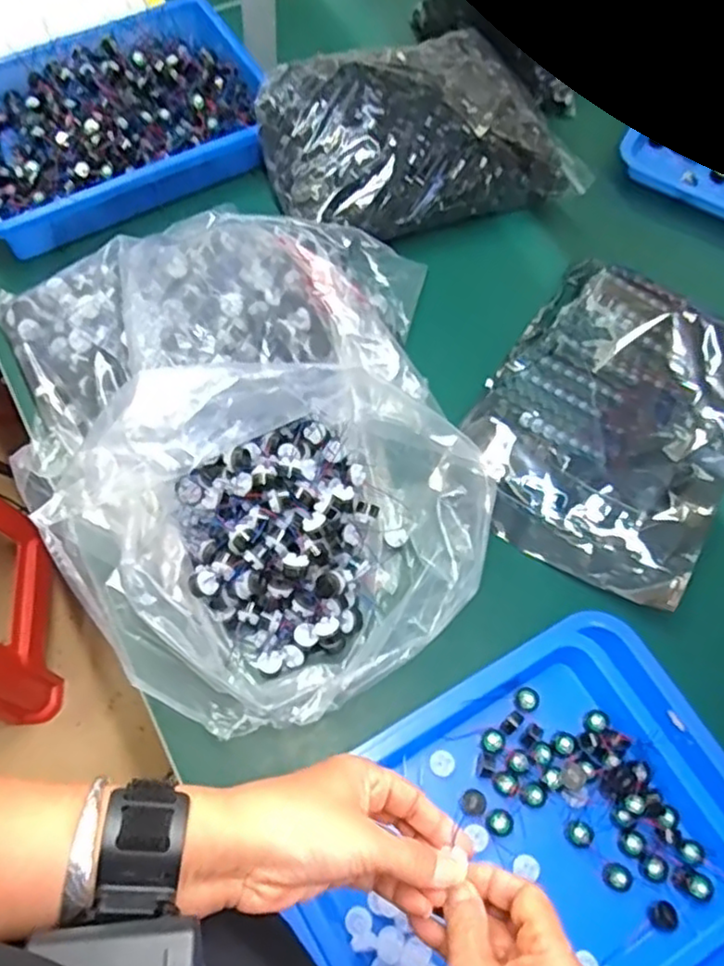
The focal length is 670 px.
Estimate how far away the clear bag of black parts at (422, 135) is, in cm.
78.2
